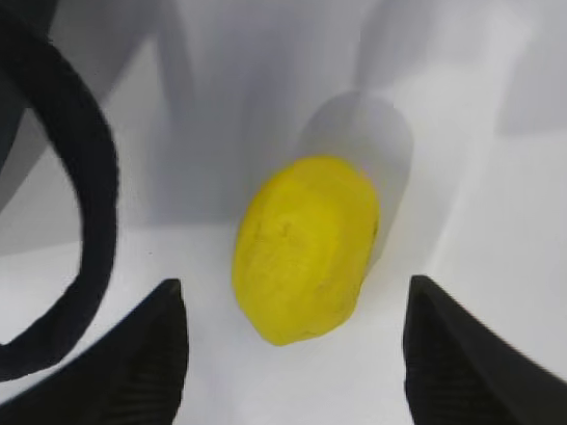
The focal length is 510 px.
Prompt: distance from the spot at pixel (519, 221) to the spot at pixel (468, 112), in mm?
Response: 41 mm.

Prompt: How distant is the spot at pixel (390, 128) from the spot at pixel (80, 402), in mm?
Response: 141 mm.

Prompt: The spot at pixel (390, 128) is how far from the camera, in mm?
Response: 183 mm.

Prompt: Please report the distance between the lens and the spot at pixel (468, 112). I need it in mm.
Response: 172 mm.

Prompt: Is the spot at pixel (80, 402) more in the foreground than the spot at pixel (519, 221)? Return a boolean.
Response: True

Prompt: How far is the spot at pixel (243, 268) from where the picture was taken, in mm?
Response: 174 mm.

